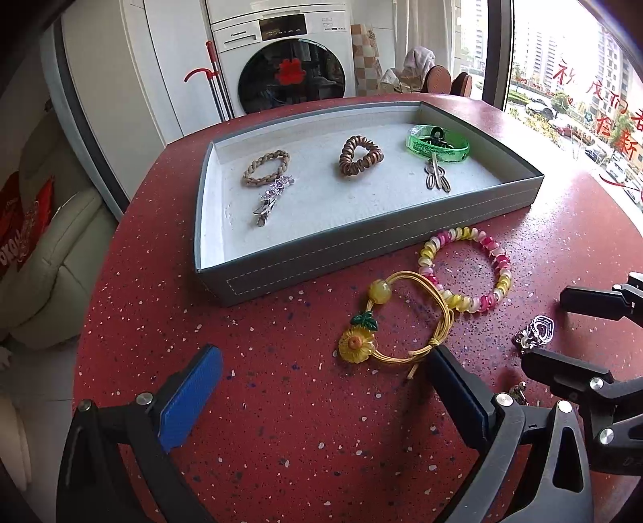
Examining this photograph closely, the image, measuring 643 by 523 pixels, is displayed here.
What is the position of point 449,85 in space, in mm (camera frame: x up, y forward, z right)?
(687, 615, 454)

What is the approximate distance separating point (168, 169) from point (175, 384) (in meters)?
0.356

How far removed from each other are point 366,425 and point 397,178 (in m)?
0.188

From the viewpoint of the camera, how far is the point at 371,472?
84 millimetres

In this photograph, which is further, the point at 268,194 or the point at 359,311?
the point at 268,194

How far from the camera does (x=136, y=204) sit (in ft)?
0.829

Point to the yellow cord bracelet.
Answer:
(402, 318)

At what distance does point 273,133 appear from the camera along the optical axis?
10.02 inches

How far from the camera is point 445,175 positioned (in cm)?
19.9

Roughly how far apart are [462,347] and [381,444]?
0.065 metres

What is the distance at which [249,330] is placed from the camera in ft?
0.441

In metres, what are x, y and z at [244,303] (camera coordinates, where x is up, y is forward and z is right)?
(-0.017, 0.145, -0.049)

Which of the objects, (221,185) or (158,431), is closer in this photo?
(158,431)

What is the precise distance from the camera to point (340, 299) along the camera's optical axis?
14.0 centimetres

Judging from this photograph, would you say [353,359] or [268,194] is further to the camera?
[268,194]

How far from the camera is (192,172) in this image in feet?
0.904

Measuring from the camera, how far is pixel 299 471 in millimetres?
87

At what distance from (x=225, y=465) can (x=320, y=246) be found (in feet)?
0.412
